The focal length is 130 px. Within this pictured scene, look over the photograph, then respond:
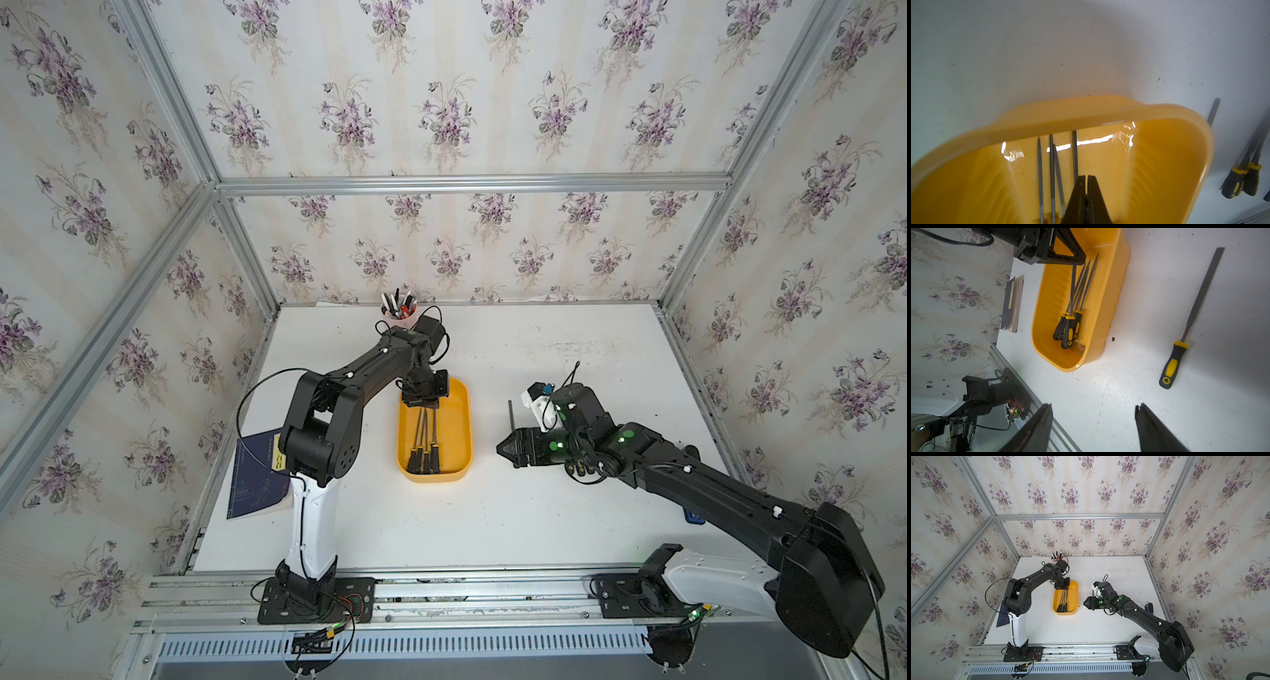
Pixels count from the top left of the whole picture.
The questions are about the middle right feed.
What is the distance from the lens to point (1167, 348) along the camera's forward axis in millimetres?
177

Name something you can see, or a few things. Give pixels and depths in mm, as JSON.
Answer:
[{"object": "box", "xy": [1107, 295], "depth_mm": 181}]

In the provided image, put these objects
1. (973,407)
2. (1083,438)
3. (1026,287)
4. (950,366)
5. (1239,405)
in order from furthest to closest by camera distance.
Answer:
(950,366)
(1026,287)
(973,407)
(1083,438)
(1239,405)

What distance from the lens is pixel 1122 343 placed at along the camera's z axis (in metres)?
0.216

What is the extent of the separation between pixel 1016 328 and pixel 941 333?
0.293 metres

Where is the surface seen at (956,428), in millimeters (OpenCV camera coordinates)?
(-897, 558, 841)

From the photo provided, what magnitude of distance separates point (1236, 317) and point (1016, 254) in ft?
0.935

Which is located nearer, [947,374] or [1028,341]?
[1028,341]

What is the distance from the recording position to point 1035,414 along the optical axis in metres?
0.083

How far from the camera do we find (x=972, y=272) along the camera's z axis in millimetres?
478

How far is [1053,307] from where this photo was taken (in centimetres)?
29.6

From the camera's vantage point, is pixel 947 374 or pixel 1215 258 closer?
pixel 1215 258

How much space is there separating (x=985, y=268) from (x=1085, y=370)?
1.890ft

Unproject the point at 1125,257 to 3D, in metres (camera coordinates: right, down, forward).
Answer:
(0.056, -0.120, 0.200)

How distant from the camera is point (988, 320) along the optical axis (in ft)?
1.839

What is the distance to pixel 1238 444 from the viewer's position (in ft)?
0.438

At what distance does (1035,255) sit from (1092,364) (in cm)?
18.8

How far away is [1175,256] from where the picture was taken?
17.9 cm
